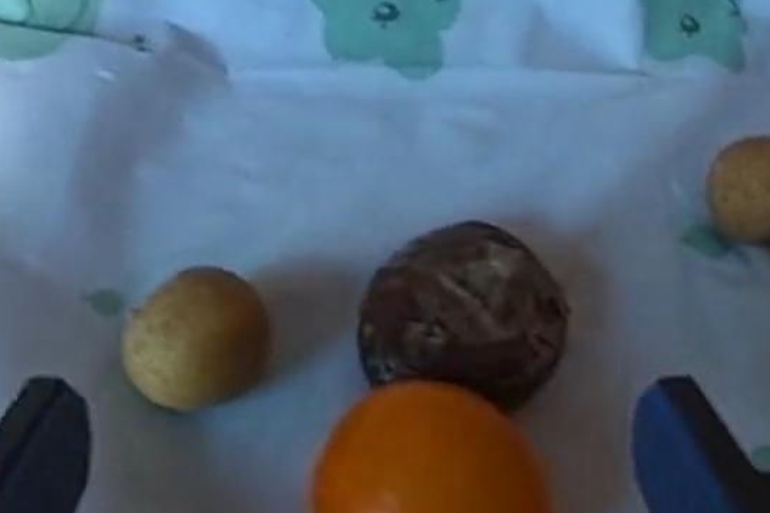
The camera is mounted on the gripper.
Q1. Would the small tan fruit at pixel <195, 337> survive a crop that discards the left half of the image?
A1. No

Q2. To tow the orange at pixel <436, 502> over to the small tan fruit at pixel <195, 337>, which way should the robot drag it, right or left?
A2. Left

